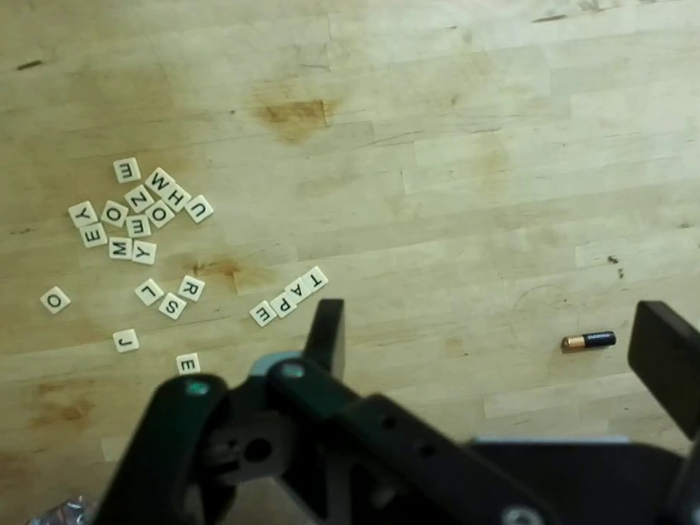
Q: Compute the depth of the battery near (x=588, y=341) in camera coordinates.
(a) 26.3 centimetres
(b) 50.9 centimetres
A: b
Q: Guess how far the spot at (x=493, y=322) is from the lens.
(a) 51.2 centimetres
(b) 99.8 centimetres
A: a
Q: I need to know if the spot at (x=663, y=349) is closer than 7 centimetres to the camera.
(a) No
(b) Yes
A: a
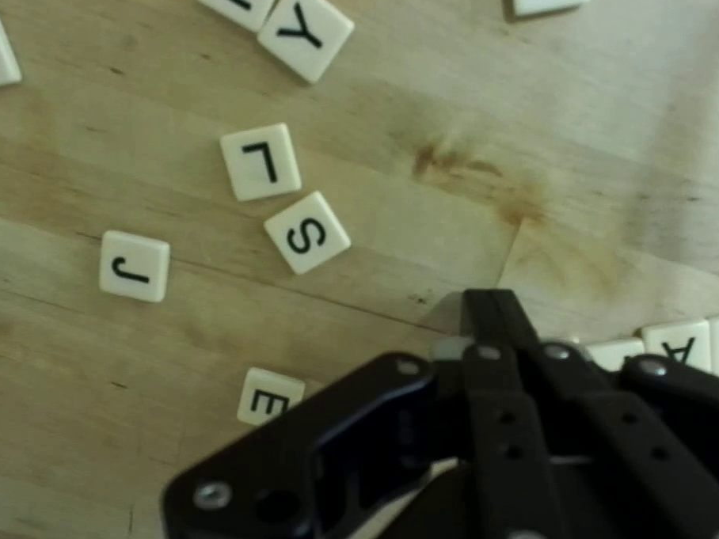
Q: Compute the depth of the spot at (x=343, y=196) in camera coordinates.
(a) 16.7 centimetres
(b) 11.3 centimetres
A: a
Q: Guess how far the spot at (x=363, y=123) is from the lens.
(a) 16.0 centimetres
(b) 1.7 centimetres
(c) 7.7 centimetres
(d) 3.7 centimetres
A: a
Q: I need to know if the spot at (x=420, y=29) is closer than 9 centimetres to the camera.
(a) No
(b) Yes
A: a
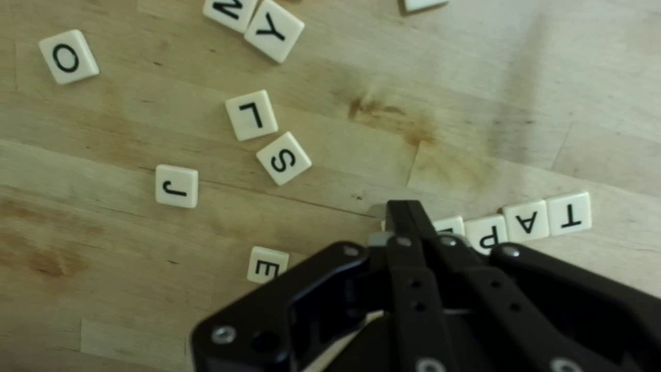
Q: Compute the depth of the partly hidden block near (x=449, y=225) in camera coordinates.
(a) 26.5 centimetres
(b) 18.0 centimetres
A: b
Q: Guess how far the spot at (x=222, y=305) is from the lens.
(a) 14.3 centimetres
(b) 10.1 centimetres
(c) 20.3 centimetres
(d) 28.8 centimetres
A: c
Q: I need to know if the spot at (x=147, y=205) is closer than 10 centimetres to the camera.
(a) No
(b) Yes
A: a
